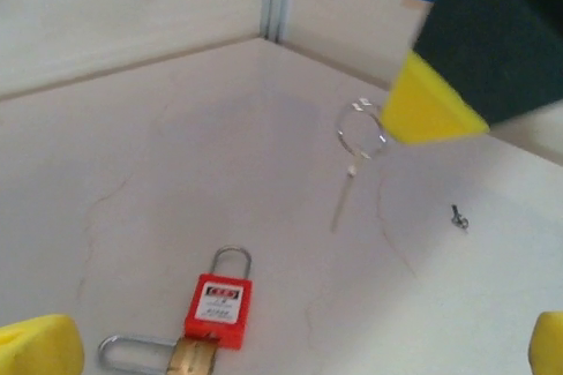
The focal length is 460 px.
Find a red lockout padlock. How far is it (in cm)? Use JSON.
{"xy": [220, 302], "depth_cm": 30.6}
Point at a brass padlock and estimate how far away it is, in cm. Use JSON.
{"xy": [189, 368], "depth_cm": 27.4}
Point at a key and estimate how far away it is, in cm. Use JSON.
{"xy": [359, 158], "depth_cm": 52.0}
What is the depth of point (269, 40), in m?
0.855
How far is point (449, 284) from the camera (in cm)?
37.7
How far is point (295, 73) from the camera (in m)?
0.705
